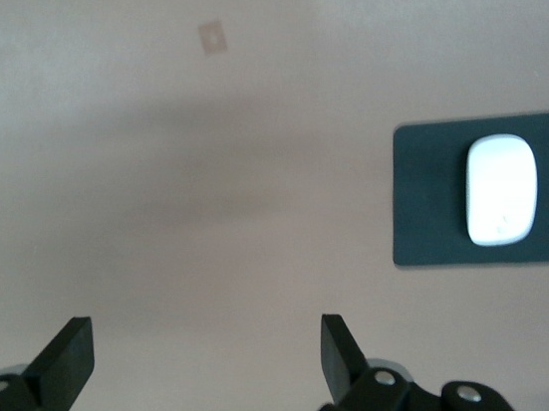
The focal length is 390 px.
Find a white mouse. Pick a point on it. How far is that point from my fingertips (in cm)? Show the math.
Where the fingertips would meet: pixel (209, 322), depth ≈ 16.4 cm
White mouse: pixel (501, 162), depth ≈ 36.4 cm
Forward = object depth − fingertip depth = 36.4 − 16.4 = 20.0 cm
Right of the fingertips ≈ 26.6 cm
Down from the fingertips ≈ -7.5 cm
Distance = √(forward² + right² + down²) = √(20.0² + 26.6² + (-7.5)²) = 34.1 cm
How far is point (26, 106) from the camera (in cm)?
43.1
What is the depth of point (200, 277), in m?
0.469
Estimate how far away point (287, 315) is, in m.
0.468
